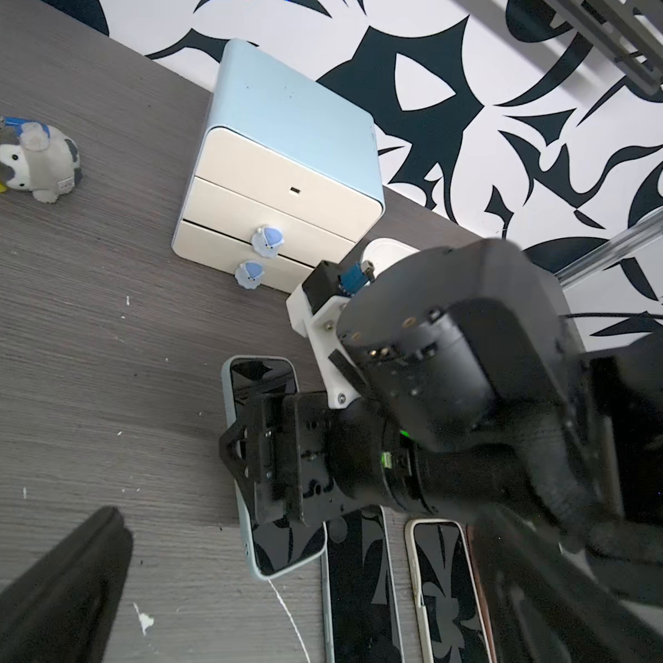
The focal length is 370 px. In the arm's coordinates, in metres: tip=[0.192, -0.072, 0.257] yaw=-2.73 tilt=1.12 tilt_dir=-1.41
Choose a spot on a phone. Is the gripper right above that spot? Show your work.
Phone: at (363, 638)
Where the gripper would land: (145, 565)
Error right in the picture: about 0.188 m
Error up in the picture: about -0.047 m
Picture right, in the arm's axes = (cos(yaw), sin(yaw)) = (cos(-2.73), sin(-2.73)) = (-0.916, -0.400)
Picture up, in the arm's axes = (-sin(yaw), cos(yaw)) = (0.400, -0.916)
Move = error right * picture right + error up * picture up = 0.188 * (-0.916, -0.400) + (-0.047) * (0.400, -0.916) = (-0.191, -0.032) m
Goal = tip + move = (0.192, -0.072) + (-0.191, -0.032) = (0.001, -0.104) m
Length of the move = sqrt((-0.191)^2 + (-0.032)^2) = 0.194 m
Lined up (within 0.02 m)? 0.194 >= 0.02, so no
